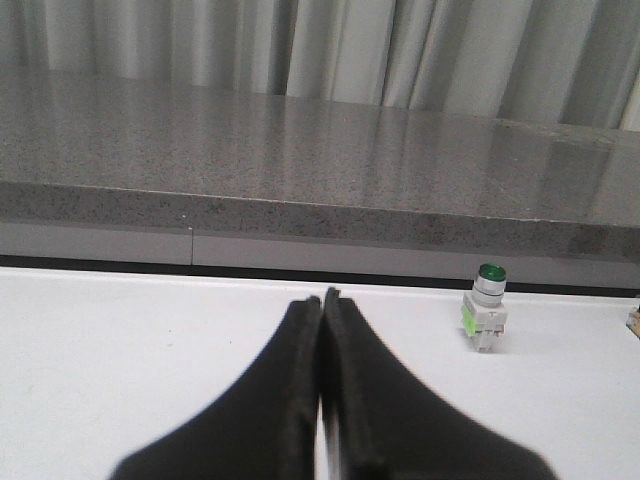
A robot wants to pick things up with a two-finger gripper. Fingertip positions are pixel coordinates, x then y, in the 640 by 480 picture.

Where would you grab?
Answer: [[462, 288], [511, 306]]

